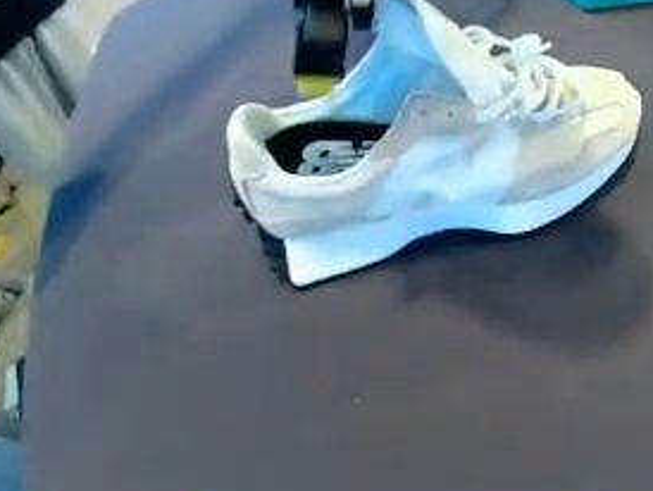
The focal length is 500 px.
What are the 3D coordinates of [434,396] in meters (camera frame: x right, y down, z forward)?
(0.063, 0.088, 0.280)

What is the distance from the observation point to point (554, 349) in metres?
0.27

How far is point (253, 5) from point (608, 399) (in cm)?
65.8

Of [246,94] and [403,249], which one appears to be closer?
[403,249]

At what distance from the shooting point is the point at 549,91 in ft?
0.93

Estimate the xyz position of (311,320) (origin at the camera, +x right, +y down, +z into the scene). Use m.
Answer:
(-0.011, 0.050, 0.338)

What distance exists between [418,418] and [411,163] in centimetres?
14.8

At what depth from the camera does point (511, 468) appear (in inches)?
9.54

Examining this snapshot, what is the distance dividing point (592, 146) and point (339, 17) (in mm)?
187

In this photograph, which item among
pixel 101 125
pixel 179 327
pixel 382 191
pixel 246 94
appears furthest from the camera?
pixel 101 125

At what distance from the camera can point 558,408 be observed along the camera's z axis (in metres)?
0.25

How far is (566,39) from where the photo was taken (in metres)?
0.43

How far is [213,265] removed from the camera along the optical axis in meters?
0.40

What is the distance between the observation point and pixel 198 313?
0.38 m

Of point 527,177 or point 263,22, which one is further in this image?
point 263,22

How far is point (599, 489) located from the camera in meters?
0.22

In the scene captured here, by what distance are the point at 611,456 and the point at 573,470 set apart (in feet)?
0.08

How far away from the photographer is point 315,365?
1.042 feet

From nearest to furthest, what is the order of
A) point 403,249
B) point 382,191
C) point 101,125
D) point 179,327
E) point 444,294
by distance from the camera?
point 382,191
point 444,294
point 403,249
point 179,327
point 101,125

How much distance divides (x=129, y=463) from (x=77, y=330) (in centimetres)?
15.0

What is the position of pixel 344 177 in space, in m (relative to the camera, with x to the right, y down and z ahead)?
(0.009, -0.039, 0.283)

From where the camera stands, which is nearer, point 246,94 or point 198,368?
point 198,368

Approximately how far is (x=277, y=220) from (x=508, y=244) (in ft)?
0.50
